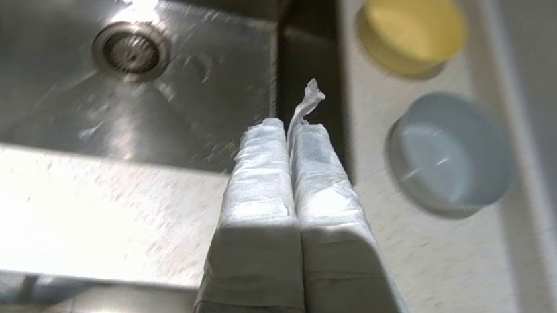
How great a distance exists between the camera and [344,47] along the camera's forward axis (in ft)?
1.598

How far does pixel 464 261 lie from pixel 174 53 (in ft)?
1.655

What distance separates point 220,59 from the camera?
692mm

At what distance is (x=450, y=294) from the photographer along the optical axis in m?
0.381

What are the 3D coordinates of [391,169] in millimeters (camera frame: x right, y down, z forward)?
(108, 13, 420)

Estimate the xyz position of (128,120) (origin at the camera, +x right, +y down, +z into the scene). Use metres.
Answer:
(-0.219, -0.053, 0.606)

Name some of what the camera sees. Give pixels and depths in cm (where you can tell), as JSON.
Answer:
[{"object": "grey bowl", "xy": [448, 153], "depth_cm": 44.3}, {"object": "yellow bowl", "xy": [413, 22]}, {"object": "sink", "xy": [97, 100], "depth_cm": 60.1}, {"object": "counter", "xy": [448, 266], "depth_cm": 39.4}, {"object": "drain", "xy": [130, 49], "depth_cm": 65.1}]

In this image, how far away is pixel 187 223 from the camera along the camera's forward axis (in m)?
0.339

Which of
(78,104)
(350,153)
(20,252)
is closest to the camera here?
(20,252)

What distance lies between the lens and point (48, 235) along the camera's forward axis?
301 millimetres

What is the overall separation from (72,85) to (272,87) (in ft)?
1.001

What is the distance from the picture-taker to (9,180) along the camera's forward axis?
0.307 meters

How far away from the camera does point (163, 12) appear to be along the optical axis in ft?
2.287

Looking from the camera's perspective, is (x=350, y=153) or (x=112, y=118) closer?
(x=350, y=153)

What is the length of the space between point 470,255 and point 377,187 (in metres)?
0.105

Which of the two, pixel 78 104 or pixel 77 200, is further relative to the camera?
pixel 78 104

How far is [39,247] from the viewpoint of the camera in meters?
0.295
